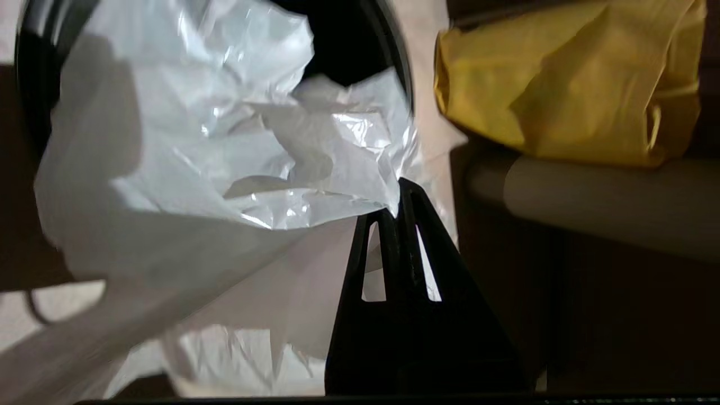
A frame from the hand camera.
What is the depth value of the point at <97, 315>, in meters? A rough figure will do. Estimated at 0.44 m.
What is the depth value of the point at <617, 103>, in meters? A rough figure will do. Estimated at 0.49 m.
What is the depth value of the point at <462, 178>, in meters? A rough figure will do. Estimated at 0.80 m.
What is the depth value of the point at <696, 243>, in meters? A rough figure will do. Estimated at 0.52 m.
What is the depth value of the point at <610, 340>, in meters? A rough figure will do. Estimated at 1.01 m.
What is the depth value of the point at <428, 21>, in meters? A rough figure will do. Estimated at 0.66 m.
